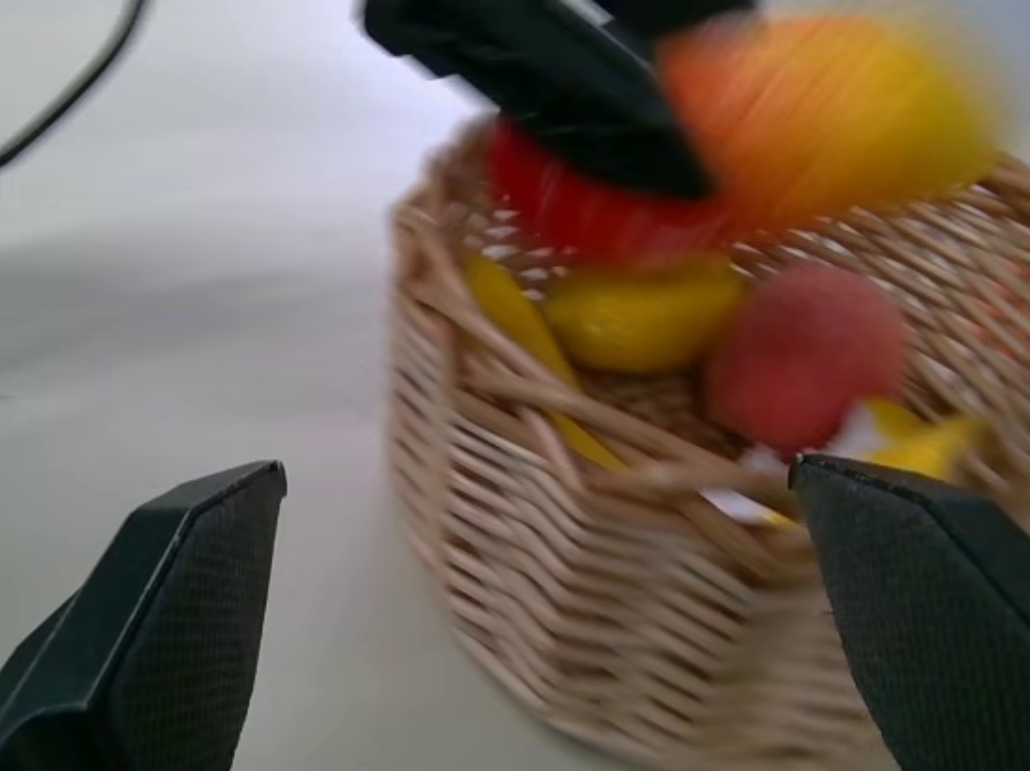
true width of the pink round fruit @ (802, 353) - 5 cm
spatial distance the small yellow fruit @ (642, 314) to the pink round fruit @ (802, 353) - 5 cm
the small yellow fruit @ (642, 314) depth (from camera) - 25 cm
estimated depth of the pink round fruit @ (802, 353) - 23 cm
